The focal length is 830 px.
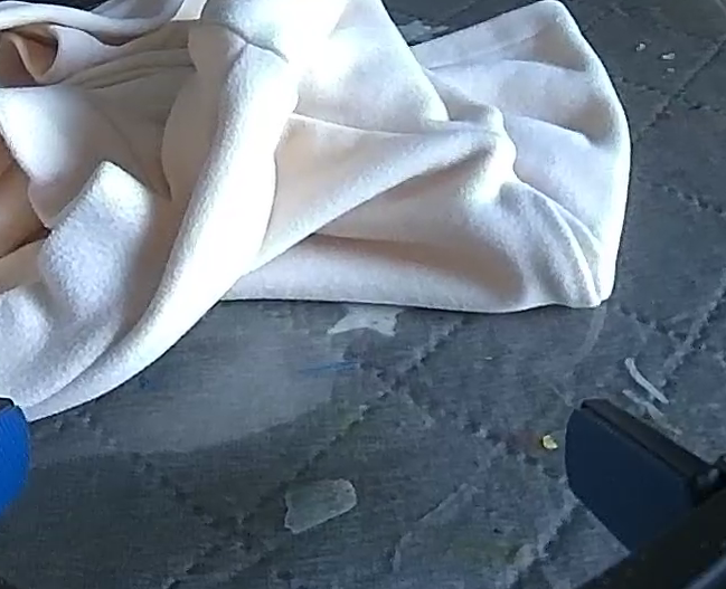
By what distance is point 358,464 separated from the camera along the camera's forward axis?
185 mm

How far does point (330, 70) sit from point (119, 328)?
91mm

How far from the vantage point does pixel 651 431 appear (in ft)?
0.369

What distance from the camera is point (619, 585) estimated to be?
68 millimetres

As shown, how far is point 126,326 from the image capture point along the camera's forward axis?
0.617 ft

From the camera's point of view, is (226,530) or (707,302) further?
(707,302)

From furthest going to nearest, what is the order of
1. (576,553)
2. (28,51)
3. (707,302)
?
(28,51) > (707,302) > (576,553)

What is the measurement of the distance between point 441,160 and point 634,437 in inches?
4.58

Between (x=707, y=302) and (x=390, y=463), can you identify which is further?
(x=707, y=302)

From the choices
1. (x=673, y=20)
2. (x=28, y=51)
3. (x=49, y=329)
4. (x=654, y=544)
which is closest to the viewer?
(x=654, y=544)

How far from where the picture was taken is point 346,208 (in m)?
0.212

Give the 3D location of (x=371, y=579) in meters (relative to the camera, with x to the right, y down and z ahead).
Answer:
(0.003, 0.059, 0.164)

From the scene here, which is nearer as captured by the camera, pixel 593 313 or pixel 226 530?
pixel 226 530

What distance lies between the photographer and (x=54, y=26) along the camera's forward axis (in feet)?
0.831

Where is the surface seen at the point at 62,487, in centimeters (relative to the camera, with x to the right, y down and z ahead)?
(-6.9, 4.6, 18.2)

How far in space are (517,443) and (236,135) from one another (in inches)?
3.75

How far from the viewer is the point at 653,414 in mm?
189

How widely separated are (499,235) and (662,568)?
0.138m

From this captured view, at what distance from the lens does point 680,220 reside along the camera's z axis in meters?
0.238

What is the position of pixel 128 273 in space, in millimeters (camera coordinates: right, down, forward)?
(-55, -4, 190)

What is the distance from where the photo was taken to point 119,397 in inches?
7.93

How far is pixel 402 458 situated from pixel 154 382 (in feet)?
0.215

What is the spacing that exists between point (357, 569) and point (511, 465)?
0.138 ft
